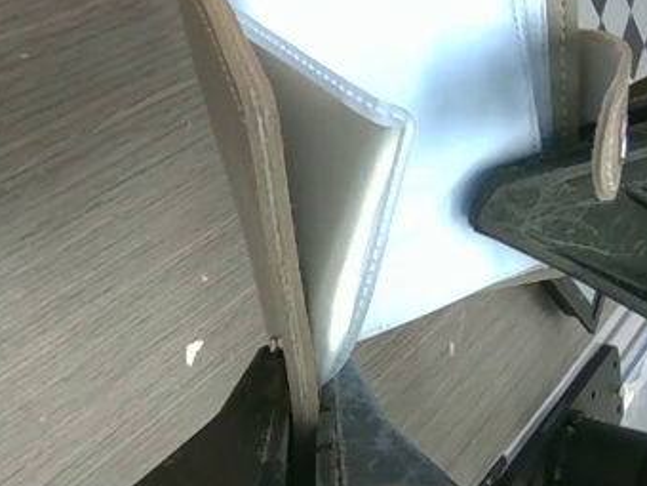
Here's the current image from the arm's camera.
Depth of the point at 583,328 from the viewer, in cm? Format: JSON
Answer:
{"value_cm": 58.0}
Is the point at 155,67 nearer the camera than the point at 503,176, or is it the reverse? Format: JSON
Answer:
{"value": "point at 503,176"}
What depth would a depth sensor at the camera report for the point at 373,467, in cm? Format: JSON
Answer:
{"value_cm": 8.7}
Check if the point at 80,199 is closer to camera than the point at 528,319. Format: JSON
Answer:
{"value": true}
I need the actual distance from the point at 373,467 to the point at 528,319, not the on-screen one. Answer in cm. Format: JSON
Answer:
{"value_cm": 44.2}
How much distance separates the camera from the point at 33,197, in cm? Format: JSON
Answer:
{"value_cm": 24.9}
